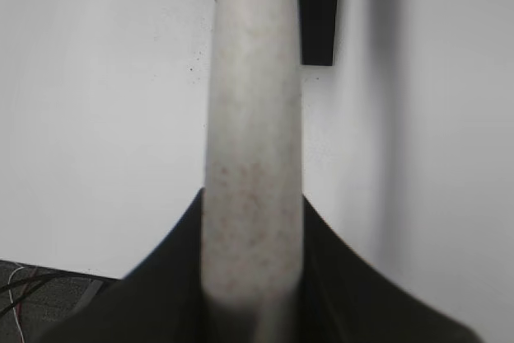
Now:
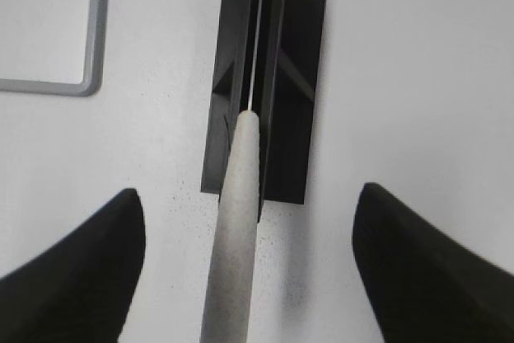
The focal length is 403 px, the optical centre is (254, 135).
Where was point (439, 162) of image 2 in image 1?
[492, 2]
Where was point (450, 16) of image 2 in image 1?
out of view
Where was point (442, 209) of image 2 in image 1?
[498, 57]
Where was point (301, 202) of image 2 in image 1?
[330, 64]
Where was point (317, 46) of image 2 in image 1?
out of view
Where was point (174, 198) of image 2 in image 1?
[192, 70]
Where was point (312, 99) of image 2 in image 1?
out of view
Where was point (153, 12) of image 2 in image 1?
out of view
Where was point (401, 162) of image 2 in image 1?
[446, 7]
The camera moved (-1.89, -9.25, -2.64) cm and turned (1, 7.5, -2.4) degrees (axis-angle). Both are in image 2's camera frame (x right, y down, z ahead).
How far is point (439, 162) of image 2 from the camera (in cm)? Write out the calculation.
In image 1: (492, 2)
Lens distortion: small
Corrected for the turn = (492, 2) rotated by (-1, -7.5, 2.4) degrees = (429, 26)
Disparity in y = 26 - 162 = -136 px
Pixels from centre = 26 - 135 = -109 px
Depth = (focal length · move down - pixels from centre · move ahead) / disparity = (403 · (-9.25) - (-109) · (-2.64)) / (-136) = (-3727.75 - 287.76) / (-136) = -4015.51 / (-136) = 29.5 cm
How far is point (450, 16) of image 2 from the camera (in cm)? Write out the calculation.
In image 1: out of view, so can't triangulate
Depth ≈ 30.0 cm
